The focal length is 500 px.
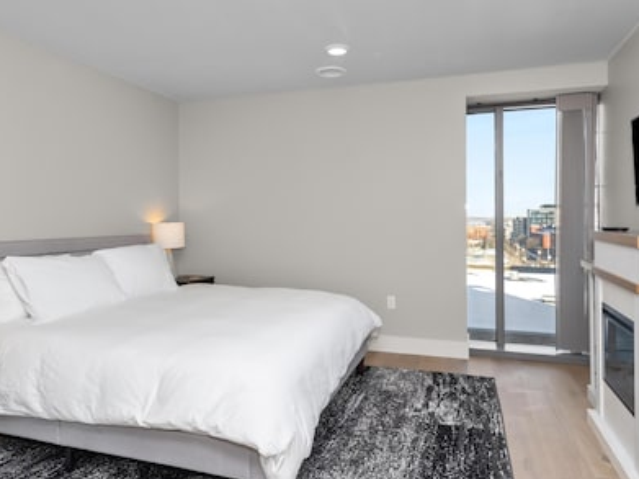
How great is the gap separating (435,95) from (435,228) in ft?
3.96

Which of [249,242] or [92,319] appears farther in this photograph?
[249,242]

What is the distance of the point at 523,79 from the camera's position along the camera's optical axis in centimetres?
432

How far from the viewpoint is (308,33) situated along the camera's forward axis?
11.0 feet

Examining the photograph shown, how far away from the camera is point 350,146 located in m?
4.82

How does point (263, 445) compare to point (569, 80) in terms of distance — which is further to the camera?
point (569, 80)

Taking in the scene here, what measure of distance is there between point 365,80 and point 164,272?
248cm

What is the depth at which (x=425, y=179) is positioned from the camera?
4.63 metres

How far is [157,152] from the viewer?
500cm

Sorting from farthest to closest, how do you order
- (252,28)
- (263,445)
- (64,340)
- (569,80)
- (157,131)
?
(157,131), (569,80), (252,28), (64,340), (263,445)

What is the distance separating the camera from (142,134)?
15.6ft

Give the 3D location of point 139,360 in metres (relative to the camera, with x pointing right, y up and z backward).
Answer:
(-0.84, -0.56, -2.36)

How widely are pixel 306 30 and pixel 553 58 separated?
208 centimetres

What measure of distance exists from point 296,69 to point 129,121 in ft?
5.40

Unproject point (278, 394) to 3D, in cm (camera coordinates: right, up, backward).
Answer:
(-18, -65, -219)

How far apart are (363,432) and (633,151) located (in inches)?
97.8

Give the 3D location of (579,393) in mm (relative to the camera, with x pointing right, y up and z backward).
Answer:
(1888, -1108, -3811)

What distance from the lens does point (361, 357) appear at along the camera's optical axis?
3.96 metres

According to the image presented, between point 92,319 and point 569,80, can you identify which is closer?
point 92,319

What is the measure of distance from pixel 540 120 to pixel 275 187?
260 cm

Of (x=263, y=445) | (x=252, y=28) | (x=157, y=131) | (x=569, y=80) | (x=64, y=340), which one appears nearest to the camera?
(x=263, y=445)

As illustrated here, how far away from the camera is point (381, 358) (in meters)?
4.64

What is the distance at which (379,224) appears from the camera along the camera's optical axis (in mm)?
4791
